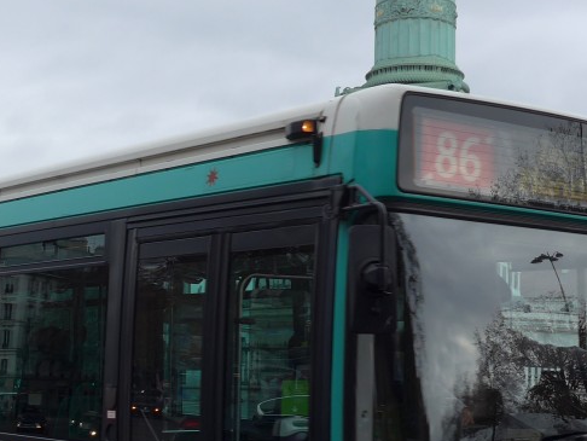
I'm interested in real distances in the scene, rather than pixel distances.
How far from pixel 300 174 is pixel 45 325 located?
214cm

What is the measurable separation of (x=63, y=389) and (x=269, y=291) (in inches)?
68.4

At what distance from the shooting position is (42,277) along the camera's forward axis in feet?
21.6

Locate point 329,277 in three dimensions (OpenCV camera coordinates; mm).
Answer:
(134, 217, 4698)

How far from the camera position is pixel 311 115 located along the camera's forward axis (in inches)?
197

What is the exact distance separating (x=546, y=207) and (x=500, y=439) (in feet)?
3.27

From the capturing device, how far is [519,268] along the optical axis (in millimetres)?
4890

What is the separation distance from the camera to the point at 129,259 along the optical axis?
232 inches

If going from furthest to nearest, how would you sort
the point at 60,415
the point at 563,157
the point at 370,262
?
the point at 60,415
the point at 563,157
the point at 370,262

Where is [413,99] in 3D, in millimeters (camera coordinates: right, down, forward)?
(456, -458, 4801)

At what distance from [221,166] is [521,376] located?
161 cm

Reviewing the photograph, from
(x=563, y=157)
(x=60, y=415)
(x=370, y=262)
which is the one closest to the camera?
(x=370, y=262)

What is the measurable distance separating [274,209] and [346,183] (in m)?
0.43

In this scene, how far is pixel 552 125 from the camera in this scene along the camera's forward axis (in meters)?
5.26

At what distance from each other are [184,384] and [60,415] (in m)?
1.15

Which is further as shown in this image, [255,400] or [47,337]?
[47,337]

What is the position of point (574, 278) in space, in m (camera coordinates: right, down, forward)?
(1.13, 0.24, 5.04)

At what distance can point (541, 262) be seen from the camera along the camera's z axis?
4.96 m

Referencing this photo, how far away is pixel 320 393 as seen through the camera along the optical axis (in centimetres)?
462

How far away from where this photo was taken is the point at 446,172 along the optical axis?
4.80 meters

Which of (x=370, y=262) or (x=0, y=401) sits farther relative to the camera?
(x=0, y=401)

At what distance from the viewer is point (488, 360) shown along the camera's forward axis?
4669mm

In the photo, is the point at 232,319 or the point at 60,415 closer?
the point at 232,319
